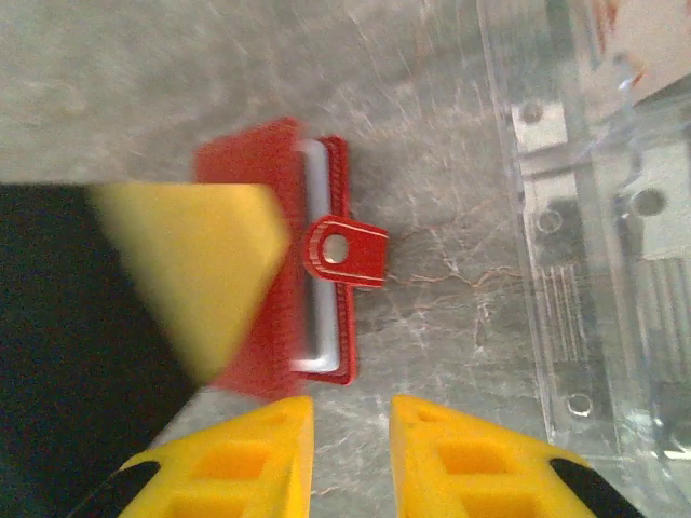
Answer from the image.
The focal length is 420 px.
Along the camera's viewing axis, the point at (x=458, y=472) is 0.072 m out.
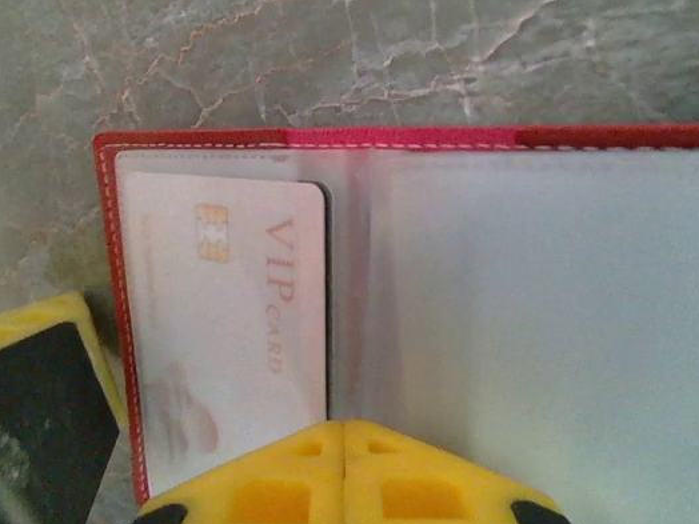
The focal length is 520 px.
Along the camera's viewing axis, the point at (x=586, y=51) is 0.069 m out.
